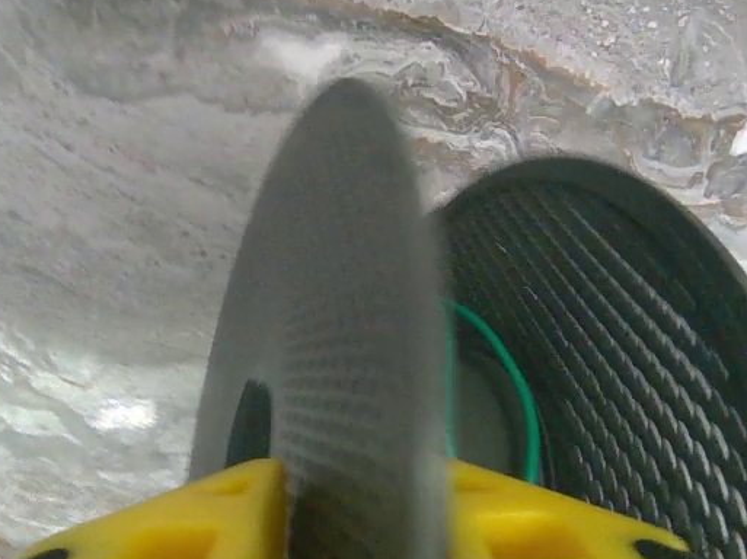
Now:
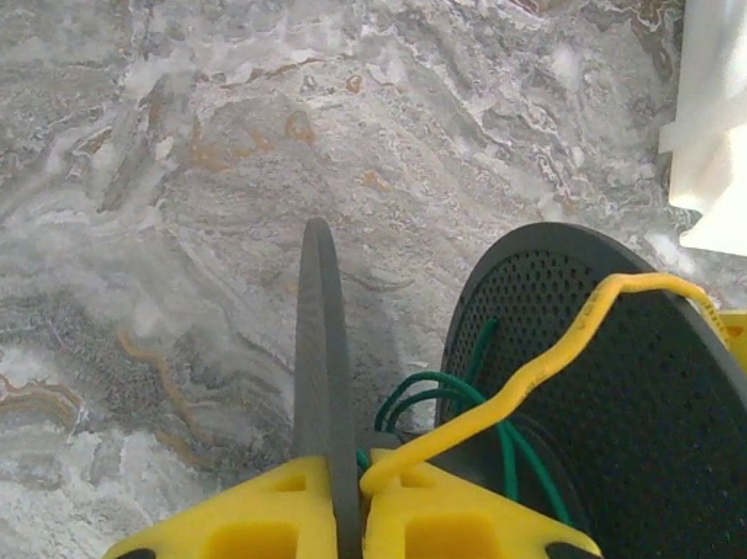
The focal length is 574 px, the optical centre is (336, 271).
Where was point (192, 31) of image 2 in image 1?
out of view
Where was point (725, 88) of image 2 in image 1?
out of view
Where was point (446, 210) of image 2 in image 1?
out of view
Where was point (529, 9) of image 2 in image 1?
out of view
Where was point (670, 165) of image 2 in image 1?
out of view
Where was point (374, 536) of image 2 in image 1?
on the gripper
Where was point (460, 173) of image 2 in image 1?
out of view
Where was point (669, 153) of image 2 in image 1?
out of view
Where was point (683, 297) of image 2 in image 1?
moved
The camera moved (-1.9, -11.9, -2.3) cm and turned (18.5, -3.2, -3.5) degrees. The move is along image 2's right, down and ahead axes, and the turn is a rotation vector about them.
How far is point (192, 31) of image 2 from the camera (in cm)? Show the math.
Same point in image 1: out of view, so can't triangulate
Depth ≈ 25.8 cm
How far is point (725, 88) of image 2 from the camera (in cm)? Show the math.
Same point in image 1: out of view, so can't triangulate
Depth ≈ 26.0 cm
